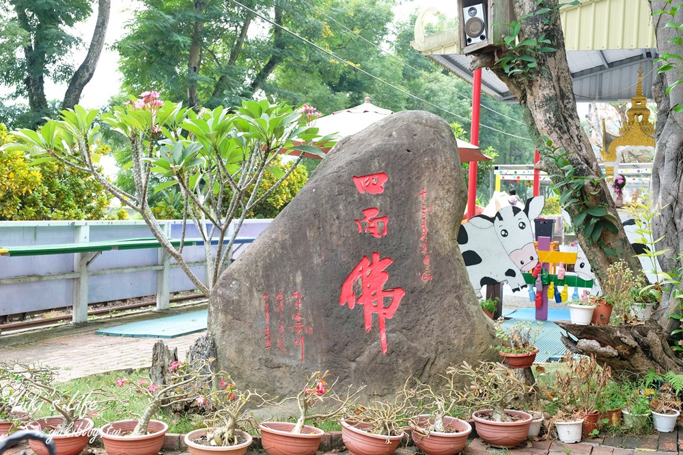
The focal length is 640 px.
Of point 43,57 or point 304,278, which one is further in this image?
point 43,57

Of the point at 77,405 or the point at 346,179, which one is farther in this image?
the point at 346,179

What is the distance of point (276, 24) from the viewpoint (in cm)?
1747

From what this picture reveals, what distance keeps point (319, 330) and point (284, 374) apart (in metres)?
0.39

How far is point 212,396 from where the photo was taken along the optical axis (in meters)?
3.81

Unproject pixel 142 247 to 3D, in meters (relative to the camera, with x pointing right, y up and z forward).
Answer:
(-2.75, -0.28, 8.89)

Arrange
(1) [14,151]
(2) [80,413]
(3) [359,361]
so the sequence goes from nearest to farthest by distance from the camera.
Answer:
1. (2) [80,413]
2. (3) [359,361]
3. (1) [14,151]

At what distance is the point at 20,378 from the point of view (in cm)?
379

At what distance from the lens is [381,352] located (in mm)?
4426

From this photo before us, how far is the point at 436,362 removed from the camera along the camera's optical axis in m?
4.41

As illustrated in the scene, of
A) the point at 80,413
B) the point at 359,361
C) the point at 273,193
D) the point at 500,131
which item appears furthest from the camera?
the point at 500,131

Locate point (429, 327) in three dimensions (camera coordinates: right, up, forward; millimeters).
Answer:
(606, -693, 4445)

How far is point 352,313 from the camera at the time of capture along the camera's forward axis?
14.8 ft

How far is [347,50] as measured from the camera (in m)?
23.6

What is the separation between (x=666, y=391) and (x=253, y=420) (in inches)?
110

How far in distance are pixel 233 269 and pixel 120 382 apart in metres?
1.12

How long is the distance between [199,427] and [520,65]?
3.71m

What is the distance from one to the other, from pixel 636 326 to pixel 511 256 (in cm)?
313

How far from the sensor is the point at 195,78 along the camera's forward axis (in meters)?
16.1

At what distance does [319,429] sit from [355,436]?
273 millimetres

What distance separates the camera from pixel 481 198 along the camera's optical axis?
34969 mm

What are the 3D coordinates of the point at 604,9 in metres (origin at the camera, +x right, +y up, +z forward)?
(3.58, 2.97, 8.77)

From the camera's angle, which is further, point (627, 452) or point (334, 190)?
point (334, 190)
